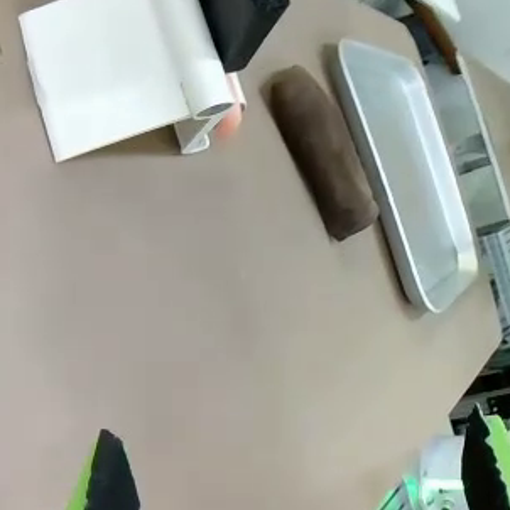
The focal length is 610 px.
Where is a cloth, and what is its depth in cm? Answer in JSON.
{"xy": [320, 147], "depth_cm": 58.4}
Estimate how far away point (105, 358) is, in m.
0.346
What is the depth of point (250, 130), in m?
0.532
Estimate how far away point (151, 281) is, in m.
0.392
